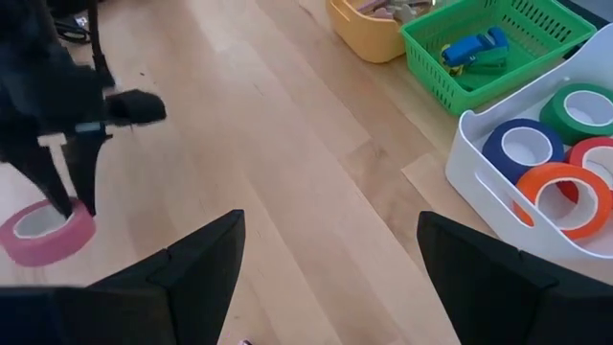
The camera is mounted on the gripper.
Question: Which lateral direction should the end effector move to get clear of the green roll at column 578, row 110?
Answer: left

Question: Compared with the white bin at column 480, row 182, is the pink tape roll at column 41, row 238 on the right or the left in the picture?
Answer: left

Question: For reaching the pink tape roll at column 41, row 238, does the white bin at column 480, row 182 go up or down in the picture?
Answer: down

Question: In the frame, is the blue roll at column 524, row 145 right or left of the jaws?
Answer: right

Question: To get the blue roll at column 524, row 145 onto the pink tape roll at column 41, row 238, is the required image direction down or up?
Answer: down

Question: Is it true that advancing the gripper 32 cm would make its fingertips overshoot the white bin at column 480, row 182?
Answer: yes

